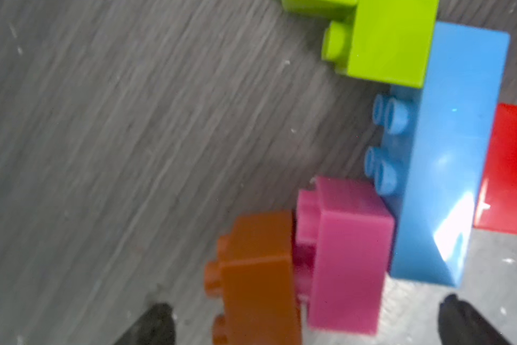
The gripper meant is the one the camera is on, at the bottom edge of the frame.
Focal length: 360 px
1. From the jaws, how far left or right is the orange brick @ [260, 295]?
1.0 cm left.
